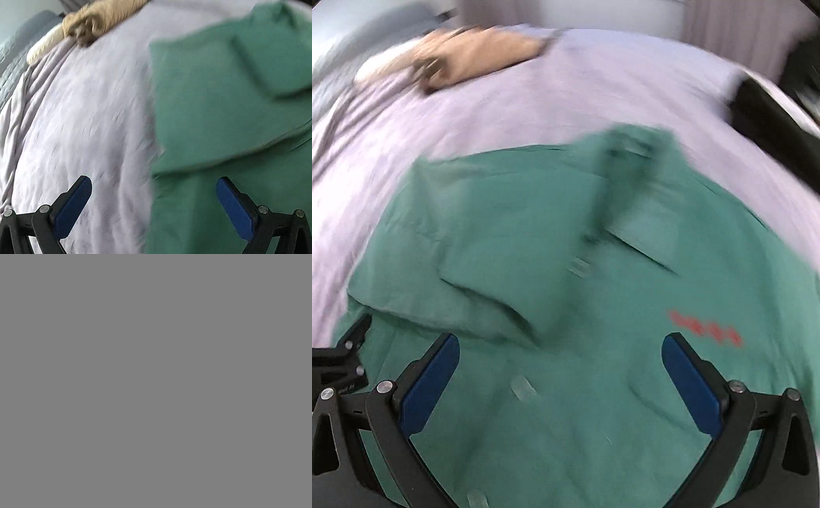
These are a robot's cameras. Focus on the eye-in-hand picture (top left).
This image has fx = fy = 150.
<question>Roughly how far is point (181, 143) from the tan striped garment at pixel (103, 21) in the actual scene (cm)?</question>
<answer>Roughly 59.3 cm.</answer>
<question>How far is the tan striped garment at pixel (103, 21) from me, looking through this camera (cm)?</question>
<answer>About 46.2 cm.</answer>
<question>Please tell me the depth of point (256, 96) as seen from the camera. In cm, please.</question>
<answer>11.9 cm, roughly.</answer>
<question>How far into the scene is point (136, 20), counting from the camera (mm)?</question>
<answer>Its depth is about 412 mm.</answer>
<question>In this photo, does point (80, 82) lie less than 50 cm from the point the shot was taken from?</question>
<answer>yep</answer>
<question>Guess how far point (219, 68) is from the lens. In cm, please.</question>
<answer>Estimated at 14.8 cm.</answer>
